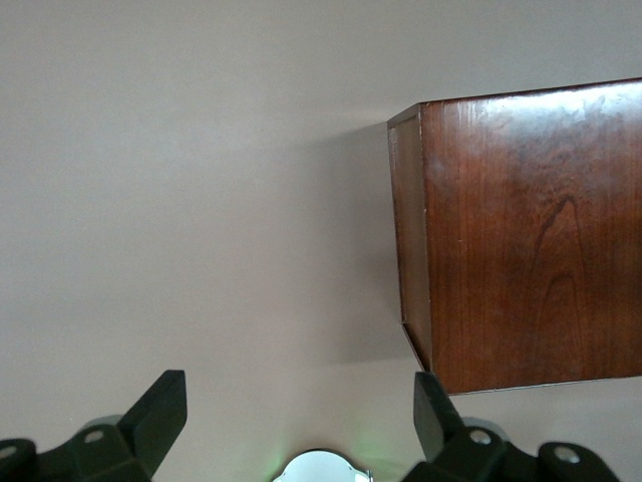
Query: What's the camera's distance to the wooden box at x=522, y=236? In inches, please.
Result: 16.9in, roughly.
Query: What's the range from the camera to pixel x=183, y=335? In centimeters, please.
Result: 68.6cm.
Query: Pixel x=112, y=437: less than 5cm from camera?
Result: No
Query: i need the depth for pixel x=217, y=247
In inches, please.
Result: The depth is 25.7in.
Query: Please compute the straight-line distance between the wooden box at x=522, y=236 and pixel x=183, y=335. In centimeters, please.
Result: Roughly 56.1cm in a straight line.
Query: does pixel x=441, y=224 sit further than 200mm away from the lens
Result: Yes
